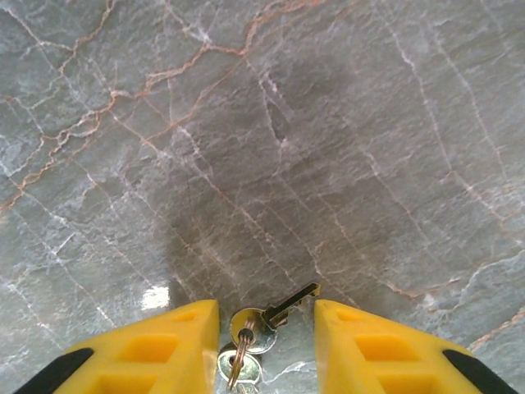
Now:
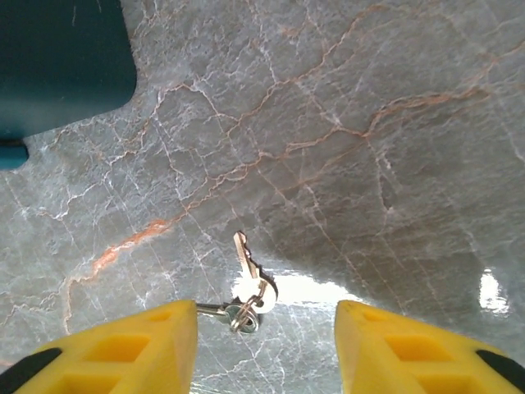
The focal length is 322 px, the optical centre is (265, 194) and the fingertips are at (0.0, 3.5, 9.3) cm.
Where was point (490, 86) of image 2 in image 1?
out of view
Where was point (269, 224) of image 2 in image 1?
[141, 186]
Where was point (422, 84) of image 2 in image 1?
out of view
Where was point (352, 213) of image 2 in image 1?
[241, 153]
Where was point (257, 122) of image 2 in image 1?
[101, 49]
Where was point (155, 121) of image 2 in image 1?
out of view
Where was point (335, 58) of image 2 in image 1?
out of view
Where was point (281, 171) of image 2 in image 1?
[145, 114]
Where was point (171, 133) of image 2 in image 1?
out of view
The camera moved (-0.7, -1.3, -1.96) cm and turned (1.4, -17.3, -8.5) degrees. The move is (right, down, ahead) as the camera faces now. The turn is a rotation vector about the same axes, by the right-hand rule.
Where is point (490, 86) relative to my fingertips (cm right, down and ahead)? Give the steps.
In image 1: out of view, so can't triangulate
Estimated depth ≈ 7.9 cm
Right of the camera = (x - centre x) · depth / focal length = (490 - 265) · 7.9 / 322 = 5.5 cm
Down from the camera = (y - centre y) · depth / focal length = (86 - 194) · 7.9 / 322 = -2.6 cm
Offset = (right, down, depth) - fingertips = (5.5, -2.6, 7.9) - (0.0, 3.5, 9.3) = (5.5, -6.1, -1.4) cm
If I closed now, would that point be between the fingertips? no
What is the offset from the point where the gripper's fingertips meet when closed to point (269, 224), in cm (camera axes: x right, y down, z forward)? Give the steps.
In image 1: (141, 186)
Lens distortion: small
Without the rotation = (141, 186) rotated by (-1.4, 17.3, 8.5) degrees = (245, 184)
Shift in y = 184 - 224 = -40 px
Pixels from centre = 184 - 194 = -10 px
Depth = (focal length · move down - pixels from centre · move ahead) / shift = (322 · (-1.3) - (-10) · (-1.96)) / (-40) = (-418.6 - 19.6) / (-40) = -438.2 / (-40) = 11.0 cm
Right of the camera = (x - centre x) · depth / focal length = (269 - 265) · 11.0 / 322 = 0.1 cm
Down from the camera = (y - centre y) · depth / focal length = (224 - 194) · 11.0 / 322 = 1.0 cm
Offset = (right, down, depth) - fingertips = (0.1, 1.0, 11.0) - (0.0, 3.5, 9.3) = (0.1, -2.5, 1.7) cm
If I closed now, would that point be between the fingertips? no
